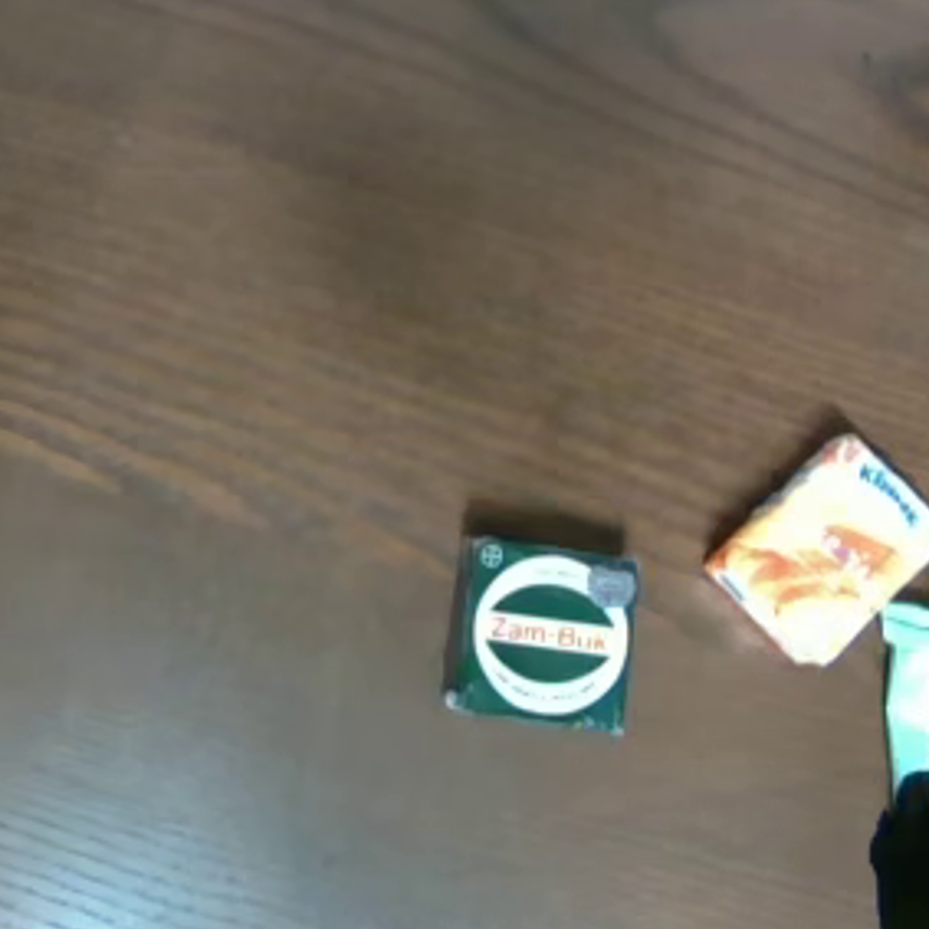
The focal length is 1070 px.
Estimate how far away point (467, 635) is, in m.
0.383
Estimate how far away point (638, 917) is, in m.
0.396
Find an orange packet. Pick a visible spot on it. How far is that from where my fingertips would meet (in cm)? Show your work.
Where the fingertips would meet: pixel (343, 835), depth ≈ 9.5 cm
Orange packet: pixel (842, 540), depth ≈ 38.9 cm
Forward = object depth − fingertip depth = 38.9 − 9.5 = 29.4 cm
Right of the fingertips ≈ 17.9 cm
Down from the fingertips ≈ -0.4 cm
Distance = √(forward² + right² + down²) = √(29.4² + 17.9² + (-0.4)²) = 34.4 cm
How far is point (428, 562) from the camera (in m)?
0.410
